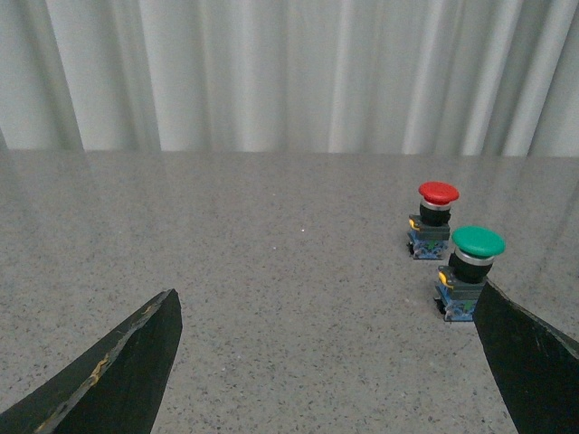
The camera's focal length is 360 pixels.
> Estimate the camera's range to the red-capped button located at (433, 219). Give it in meters. A rough figure will do. Leave out the unit.
0.36
> Is pixel (392, 273) nearer the camera than the green-capped button located at (470, 270), or is it the reverse?
green-capped button located at (470, 270)
> For this photo, is pixel (339, 302) or pixel (476, 389) closer to the camera?
pixel (476, 389)
> Would pixel (424, 350) be more than 0.1 metres from the camera in this shot? Reply YES or NO.
YES.
> Measure how far pixel (392, 273) and the red-capped button located at (433, 219) are from each other. Give it in meters. A rough figure will do. Leave out the unit.
0.07
